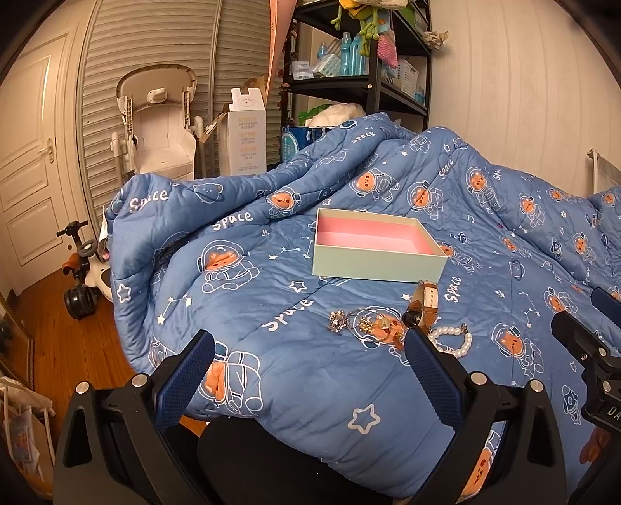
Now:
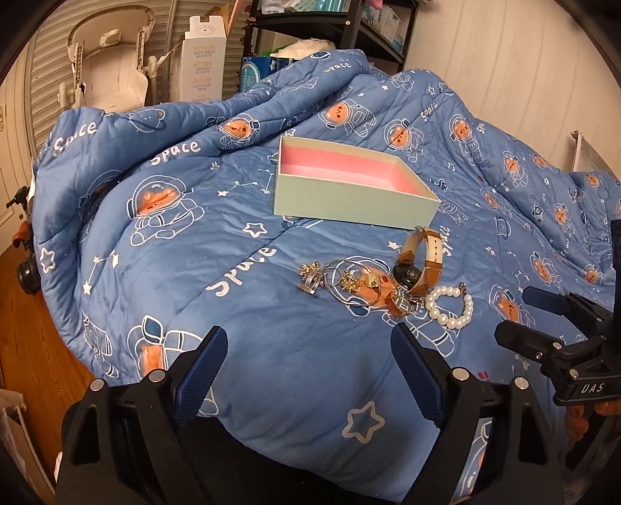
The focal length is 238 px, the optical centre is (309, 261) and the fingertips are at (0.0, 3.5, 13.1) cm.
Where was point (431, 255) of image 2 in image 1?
[428, 302]
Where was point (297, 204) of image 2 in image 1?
[330, 267]
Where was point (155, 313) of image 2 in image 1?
[223, 339]
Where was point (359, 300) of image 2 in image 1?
[372, 338]
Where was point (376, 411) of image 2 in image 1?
[374, 411]
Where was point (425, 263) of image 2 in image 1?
[423, 309]
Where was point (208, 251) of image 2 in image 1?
[263, 300]
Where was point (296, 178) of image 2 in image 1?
[329, 247]
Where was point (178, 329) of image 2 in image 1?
[240, 350]
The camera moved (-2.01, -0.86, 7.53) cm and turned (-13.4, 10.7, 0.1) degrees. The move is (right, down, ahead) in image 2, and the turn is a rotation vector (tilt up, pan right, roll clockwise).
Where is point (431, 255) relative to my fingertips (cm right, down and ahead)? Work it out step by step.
Same point in image 1: (428, 302)
Lens distortion: large, but it has little effect on this depth
With the camera's turn undone = (428, 302) rotated by (13.4, -10.7, -0.1) degrees = (375, 245)
Disparity in x = 375 - 431 = -56 px
Pixels from centre = 375 - 309 = 66 px
Depth = (focal length * move right - pixels from centre * move ahead) / disparity = (238 * (-2.01) - 66 * 7.53) / (-56) = (-478.38 - 496.98) / (-56) = -975.36 / (-56) = 17.4 cm
Right of the camera: about 9.8 cm
Down from the camera: about -0.5 cm
Offset = (right, down, depth) - fingertips = (9.8, -0.5, 17.4) - (0.0, 3.5, 13.1) = (9.8, -4.0, 4.3) cm
Between the fingers? no
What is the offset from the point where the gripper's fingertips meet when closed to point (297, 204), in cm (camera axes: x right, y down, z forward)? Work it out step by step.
Same point in image 1: (330, 267)
Lens distortion: small
With the camera's turn undone = (330, 267) rotated by (13.4, -10.7, -0.1) degrees = (285, 210)
Disparity in x = 285 - 297 = -12 px
Pixels from centre = 285 - 309 = -24 px
Depth = (focal length * move right - pixels from centre * move ahead) / disparity = (238 * (-2.01) - (-24) * 7.53) / (-12) = (-478.38 - (-180.72)) / (-12) = -297.66 / (-12) = 24.8 cm
Right of the camera: about -1.3 cm
Down from the camera: about -6.1 cm
Offset = (right, down, depth) - fingertips = (-1.3, -6.1, 24.8) - (0.0, 3.5, 13.1) = (-1.3, -9.6, 11.7) cm
Between the fingers? no
